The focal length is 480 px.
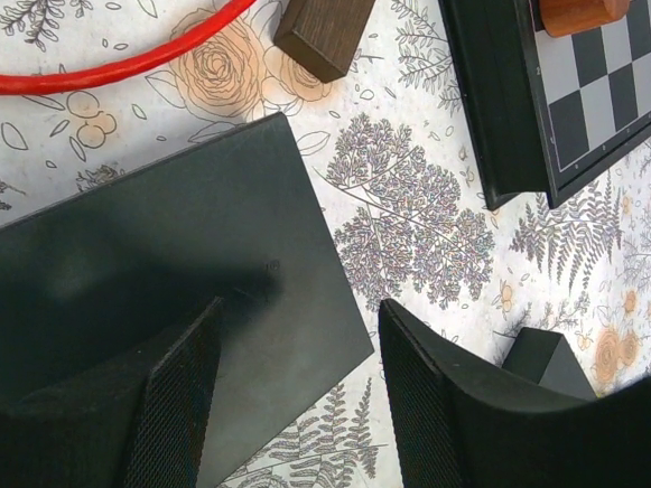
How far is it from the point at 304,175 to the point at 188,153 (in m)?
0.043

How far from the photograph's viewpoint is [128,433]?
72 millimetres

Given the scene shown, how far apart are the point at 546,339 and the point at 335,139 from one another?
183 mm

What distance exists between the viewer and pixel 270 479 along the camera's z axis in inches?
7.66

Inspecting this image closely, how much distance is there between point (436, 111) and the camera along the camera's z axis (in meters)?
0.250

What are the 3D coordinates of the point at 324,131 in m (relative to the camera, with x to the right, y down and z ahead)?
(-0.001, -0.048, 0.205)

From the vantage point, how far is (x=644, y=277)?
423 millimetres

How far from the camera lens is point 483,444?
64mm

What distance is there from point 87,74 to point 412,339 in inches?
4.77

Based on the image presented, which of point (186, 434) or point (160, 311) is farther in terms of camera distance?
point (160, 311)

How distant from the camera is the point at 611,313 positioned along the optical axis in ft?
1.260

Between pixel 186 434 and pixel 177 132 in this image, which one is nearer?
pixel 186 434

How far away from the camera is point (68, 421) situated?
0.054 meters

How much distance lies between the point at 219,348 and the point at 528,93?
0.624 feet

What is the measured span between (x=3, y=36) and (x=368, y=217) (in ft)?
0.495

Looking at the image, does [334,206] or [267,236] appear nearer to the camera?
[267,236]

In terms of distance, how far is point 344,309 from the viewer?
18.3cm

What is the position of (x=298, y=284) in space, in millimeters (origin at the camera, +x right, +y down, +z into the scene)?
(-10, 14, 169)

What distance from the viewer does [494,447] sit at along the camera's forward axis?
6.1 centimetres

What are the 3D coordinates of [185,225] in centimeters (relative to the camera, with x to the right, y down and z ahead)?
(-4.1, -0.5, 14.1)

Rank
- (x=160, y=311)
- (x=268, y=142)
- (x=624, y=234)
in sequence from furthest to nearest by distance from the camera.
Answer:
(x=624, y=234) → (x=268, y=142) → (x=160, y=311)

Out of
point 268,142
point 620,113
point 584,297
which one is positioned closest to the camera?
point 268,142

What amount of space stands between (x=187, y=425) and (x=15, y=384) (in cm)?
4.4
